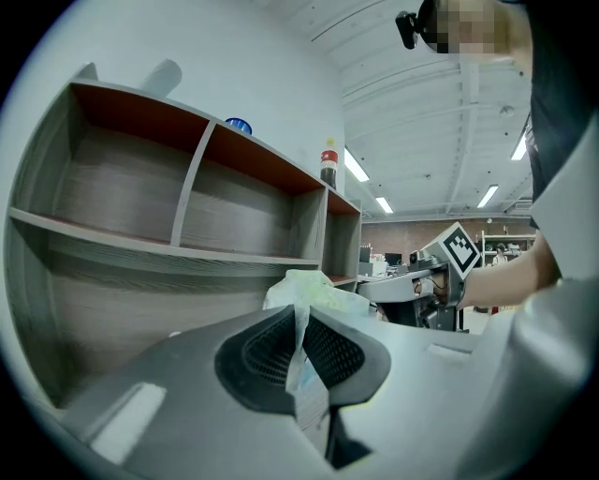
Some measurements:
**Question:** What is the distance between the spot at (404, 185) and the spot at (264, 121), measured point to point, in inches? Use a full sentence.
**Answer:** Going straight from the spot at (404, 185) to the spot at (264, 121) covers 146.8 in.

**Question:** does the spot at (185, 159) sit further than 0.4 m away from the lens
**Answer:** No.

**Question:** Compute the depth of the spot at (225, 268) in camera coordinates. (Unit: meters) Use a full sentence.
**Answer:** The camera sees the spot at (225, 268) at a depth of 0.309 m.

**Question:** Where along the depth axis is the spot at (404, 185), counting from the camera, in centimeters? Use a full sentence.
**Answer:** In camera coordinates, the spot at (404, 185) has a depth of 284.1 cm.

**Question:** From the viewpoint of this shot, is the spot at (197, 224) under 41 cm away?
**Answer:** Yes.

